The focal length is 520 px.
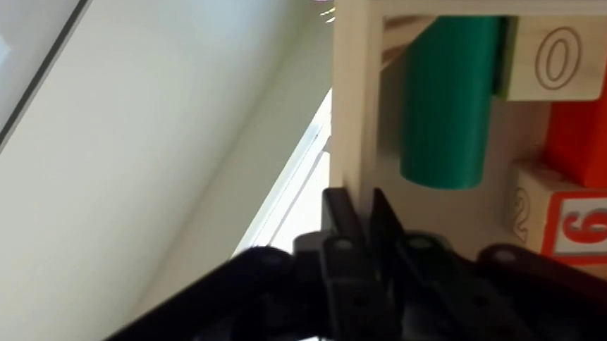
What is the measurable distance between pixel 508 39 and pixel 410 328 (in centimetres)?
10.9

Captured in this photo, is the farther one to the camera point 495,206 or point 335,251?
point 495,206

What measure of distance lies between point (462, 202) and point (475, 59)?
2.79 inches

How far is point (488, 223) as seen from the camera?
0.23 meters

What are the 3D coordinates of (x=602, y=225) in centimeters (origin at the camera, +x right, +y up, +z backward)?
(11.5, -2.1, -21.1)

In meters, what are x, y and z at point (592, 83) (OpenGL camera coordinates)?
(0.100, 0.030, -0.187)

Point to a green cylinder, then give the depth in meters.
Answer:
(449,103), 0.182 meters

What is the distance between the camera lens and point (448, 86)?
0.18 metres

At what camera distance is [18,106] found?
1.66 m

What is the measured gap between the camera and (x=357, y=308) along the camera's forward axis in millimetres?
97

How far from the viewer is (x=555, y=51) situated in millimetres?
180

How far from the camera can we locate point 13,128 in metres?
1.66

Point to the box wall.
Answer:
(354, 95)

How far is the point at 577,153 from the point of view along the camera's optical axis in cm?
20.6

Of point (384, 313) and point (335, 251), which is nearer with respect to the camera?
point (384, 313)

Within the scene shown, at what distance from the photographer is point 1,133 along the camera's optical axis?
1.66 meters

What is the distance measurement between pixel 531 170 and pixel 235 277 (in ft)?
0.50

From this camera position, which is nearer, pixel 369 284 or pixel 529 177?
pixel 369 284
